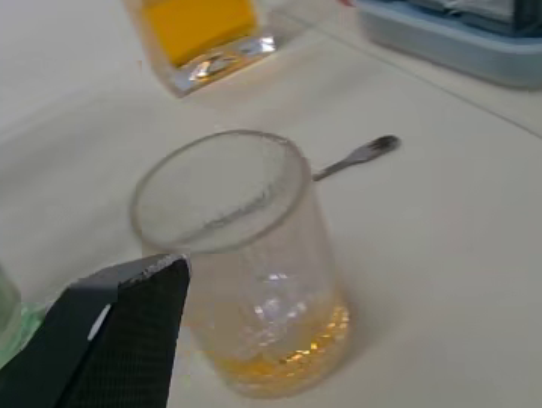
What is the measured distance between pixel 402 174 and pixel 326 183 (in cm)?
4.4

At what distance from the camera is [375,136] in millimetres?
368

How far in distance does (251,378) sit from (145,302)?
171 mm

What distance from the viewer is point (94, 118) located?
0.46 metres

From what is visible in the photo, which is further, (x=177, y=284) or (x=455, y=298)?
(x=455, y=298)

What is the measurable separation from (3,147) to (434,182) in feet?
1.03

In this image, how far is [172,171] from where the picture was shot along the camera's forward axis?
0.24 m

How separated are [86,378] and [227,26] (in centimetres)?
41.0

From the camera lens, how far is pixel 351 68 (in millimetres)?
437

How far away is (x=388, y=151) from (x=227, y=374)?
170 millimetres

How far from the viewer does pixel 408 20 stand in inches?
15.84

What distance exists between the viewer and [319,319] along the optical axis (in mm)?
236

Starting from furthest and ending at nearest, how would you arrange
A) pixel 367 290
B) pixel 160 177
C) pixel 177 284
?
pixel 367 290, pixel 160 177, pixel 177 284

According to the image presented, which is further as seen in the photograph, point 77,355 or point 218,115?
point 218,115

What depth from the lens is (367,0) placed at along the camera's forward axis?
0.43 meters

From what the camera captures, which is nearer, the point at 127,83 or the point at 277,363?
the point at 277,363

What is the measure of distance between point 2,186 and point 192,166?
0.23m

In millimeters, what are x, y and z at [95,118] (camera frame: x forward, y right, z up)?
(460, -129, 63)

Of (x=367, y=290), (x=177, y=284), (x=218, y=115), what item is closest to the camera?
(x=177, y=284)

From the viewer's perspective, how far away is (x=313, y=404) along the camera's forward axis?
0.24 metres

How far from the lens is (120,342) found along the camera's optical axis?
7.4 centimetres

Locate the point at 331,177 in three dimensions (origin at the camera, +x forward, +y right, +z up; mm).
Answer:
(348, 36, 15)

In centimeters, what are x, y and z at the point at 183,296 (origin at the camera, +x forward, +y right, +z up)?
(10.4, -1.5, -1.6)
